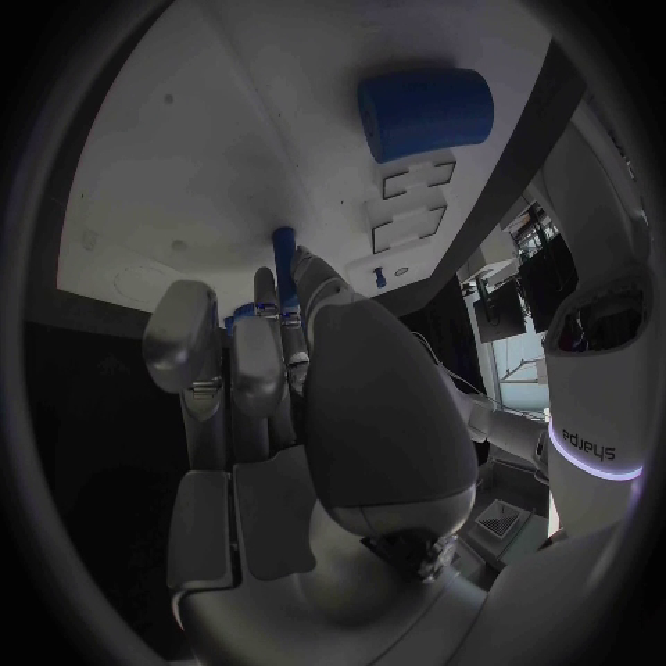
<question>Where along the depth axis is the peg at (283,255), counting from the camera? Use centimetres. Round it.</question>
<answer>12 cm.</answer>
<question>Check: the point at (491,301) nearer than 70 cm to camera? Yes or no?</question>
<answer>No.</answer>
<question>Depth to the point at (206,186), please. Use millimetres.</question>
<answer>70 mm.</answer>
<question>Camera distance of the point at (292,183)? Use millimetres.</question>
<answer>91 mm.</answer>
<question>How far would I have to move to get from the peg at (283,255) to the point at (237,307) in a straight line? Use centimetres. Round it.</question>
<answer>15 cm.</answer>
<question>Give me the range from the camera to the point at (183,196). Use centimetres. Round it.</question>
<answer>7 cm.</answer>
